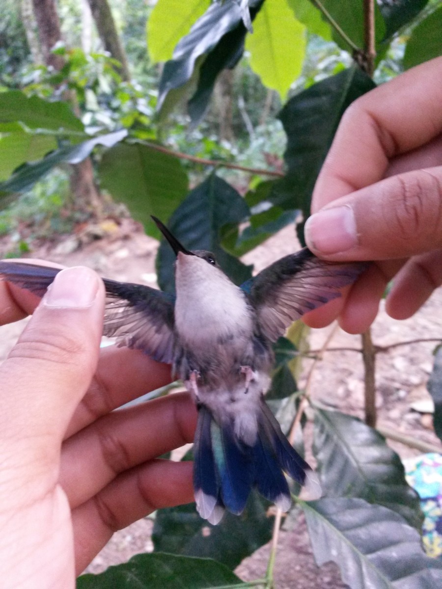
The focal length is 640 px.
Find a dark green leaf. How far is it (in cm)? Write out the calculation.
Location: (314, 133)
Endpoints: (281, 206), (350, 67)
Size in pixels = sqrt((350 - 281)**2 + (206 - 67)**2) = 155 px
True size ~ 6.8 cm
Distance = focal length * true size / size in pixels = 640 * 6.8 / 155 = 28.1 cm
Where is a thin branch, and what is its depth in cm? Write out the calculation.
Location: (212, 161)
Endpoints: (141, 141), (282, 176)
Size in pixels = sqrt((282 - 141)**2 + (176 - 141)**2) = 145 px
True size ~ 7.2 cm
Distance = focal length * true size / size in pixels = 640 * 7.2 / 145 = 31.8 cm
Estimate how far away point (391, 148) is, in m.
0.28
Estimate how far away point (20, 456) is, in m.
0.20
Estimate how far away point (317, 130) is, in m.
0.28
